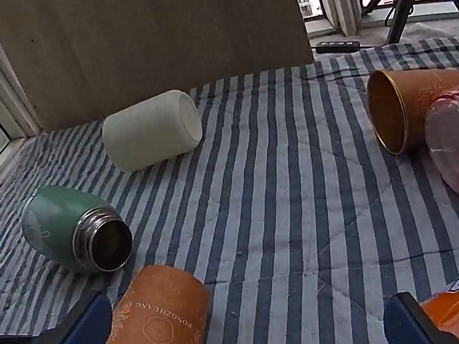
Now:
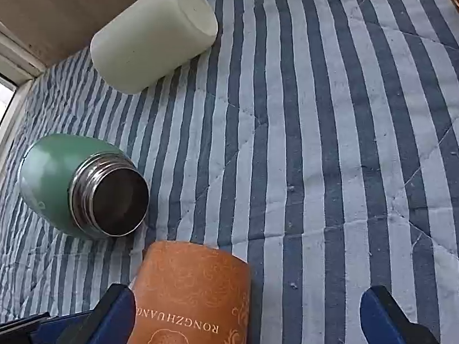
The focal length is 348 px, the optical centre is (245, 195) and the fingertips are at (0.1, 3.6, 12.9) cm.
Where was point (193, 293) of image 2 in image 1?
[178, 299]
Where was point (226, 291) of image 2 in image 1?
[198, 304]
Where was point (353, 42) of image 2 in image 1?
[298, 160]
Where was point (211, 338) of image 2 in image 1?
[186, 330]
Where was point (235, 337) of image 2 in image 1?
[198, 336]
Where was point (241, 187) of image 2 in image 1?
[203, 249]
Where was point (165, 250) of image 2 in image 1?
[160, 270]
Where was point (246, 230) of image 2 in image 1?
[203, 277]
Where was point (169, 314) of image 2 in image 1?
[161, 308]
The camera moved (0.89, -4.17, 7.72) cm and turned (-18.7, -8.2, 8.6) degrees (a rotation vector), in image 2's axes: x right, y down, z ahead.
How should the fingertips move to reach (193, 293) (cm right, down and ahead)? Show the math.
In image 1: (178, 299)
Lens distortion: small
With the camera's turn undone = (178, 299) rotated by (18.7, 8.2, -8.6) degrees = (238, 187)
Shift in y = 187 - 293 = -106 px
Pixels from centre = 187 - 195 = -8 px
Depth = (focal length * move down - pixels from centre * move ahead) / shift = (348 * (-4.17) - (-8) * 7.72) / (-106) = (-1451.16 - (-61.76)) / (-106) = -1389.4 / (-106) = 13.1 cm
Right of the camera = (x - centre x) * depth / focal length = (193 - 245) * 13.1 / 348 = -2.0 cm
Down from the camera = (y - centre y) * depth / focal length = (293 - 195) * 13.1 / 348 = 3.7 cm
Offset = (right, down, depth) - fingertips = (-2.0, 3.7, 13.1) - (0.1, 3.6, 12.9) = (-2.1, 0.1, 0.2) cm
Would the fingertips close on that exact spot? maybe
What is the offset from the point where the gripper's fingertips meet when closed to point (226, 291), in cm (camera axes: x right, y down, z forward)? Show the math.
In image 1: (198, 304)
Lens distortion: small
With the camera's turn undone = (198, 304) rotated by (18.7, 8.2, -8.6) degrees = (257, 189)
Shift in y = 189 - 291 = -102 px
Pixels from centre = 189 - 195 = -6 px
Depth = (focal length * move down - pixels from centre * move ahead) / shift = (348 * (-4.17) - (-6) * 7.72) / (-102) = (-1451.16 - (-46.32)) / (-102) = -1404.84 / (-102) = 13.8 cm
Right of the camera = (x - centre x) * depth / focal length = (226 - 245) * 13.8 / 348 = -0.8 cm
Down from the camera = (y - centre y) * depth / focal length = (291 - 195) * 13.8 / 348 = 3.8 cm
Offset = (right, down, depth) - fingertips = (-0.8, 3.8, 13.8) - (0.1, 3.6, 12.9) = (-0.9, 0.2, 0.9) cm
Would the fingertips close on that exact spot? maybe
